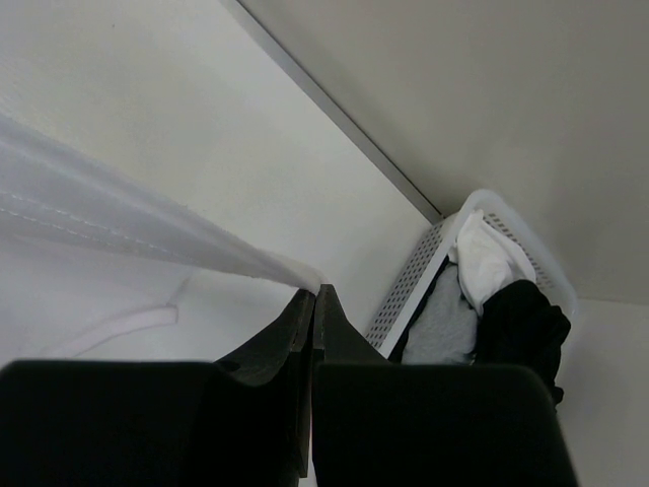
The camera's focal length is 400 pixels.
With point (620, 24) set to zero depth, point (408, 63) sits at 13.3 cm.
Seen from the camera, point (628, 464) lies at a depth of 41.8 cm.
Of the two, point (539, 375) and point (41, 333), the one nearest the camera is point (41, 333).
The camera sees point (605, 168) at a depth of 36.9 cm.
Point (505, 256) is at a depth of 51.4 cm.
The straight-line distance between point (539, 375) and point (41, 333) is 51.4 cm.
